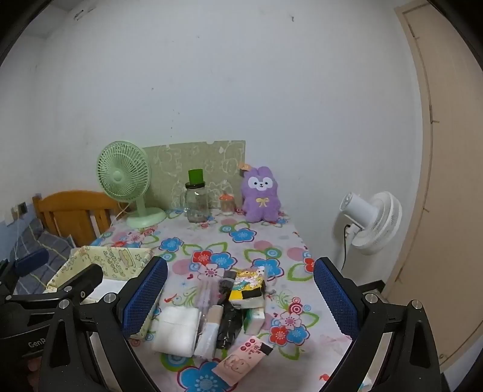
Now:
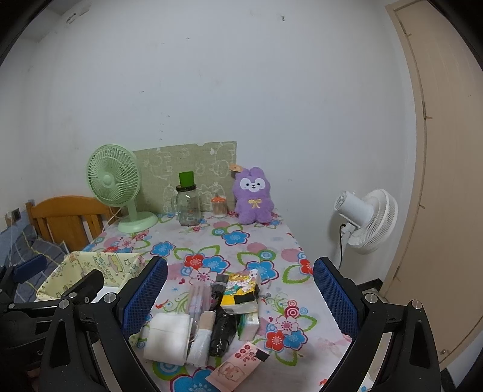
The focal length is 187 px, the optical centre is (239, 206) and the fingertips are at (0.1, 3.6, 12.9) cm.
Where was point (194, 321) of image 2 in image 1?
[203, 315]
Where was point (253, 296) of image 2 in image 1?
[260, 291]
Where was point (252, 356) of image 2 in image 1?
[256, 349]
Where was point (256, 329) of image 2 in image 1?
[261, 324]
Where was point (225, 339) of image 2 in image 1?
[232, 332]
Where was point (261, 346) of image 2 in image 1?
[266, 340]
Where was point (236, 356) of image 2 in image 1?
[242, 349]
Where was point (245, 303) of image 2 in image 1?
[253, 298]
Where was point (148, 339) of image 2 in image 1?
[157, 332]
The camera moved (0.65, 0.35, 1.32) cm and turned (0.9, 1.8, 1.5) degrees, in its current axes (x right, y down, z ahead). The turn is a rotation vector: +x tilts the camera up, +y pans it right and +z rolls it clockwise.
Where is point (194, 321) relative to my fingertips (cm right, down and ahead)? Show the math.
Match in image 1: (203, 315)
Lens distortion: too large to triangulate
Depth ≈ 25.9 cm
Right of the camera ≈ -7.4 cm
Down from the camera ≈ 18.9 cm
Offset = (right, down, depth) − fingertips = (-7.4, 18.9, 25.9) − (0.1, 3.6, 12.9) = (-7.5, 15.3, 13.0) cm
Between the fingers? no
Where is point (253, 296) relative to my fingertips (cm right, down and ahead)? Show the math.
Match in image 1: (260, 291)
Lens distortion: small
With the camera's turn undone = (260, 291) rotated by (-0.9, -1.8, -1.5) degrees = (256, 294)
Shift in x = 256 − 253 = 3 px, too small to triangulate
Depth ≈ 23.4 cm
Right of the camera ≈ 1.8 cm
Down from the camera ≈ 12.3 cm
Offset = (right, down, depth) − fingertips = (1.8, 12.3, 23.4) − (0.1, 3.6, 12.9) = (1.7, 8.7, 10.5) cm
Between the fingers? no
